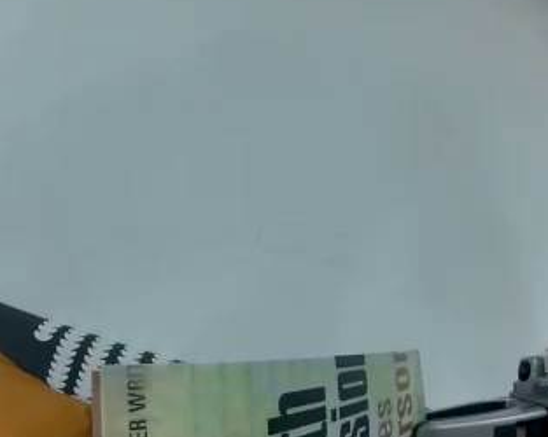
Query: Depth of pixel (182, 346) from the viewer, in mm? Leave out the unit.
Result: 467
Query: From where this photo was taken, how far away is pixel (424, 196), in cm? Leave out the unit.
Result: 62.7
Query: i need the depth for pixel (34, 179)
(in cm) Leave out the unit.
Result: 45.8
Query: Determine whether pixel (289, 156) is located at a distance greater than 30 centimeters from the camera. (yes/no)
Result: yes
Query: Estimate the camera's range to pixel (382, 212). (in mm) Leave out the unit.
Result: 598
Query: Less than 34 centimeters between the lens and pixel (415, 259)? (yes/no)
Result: no
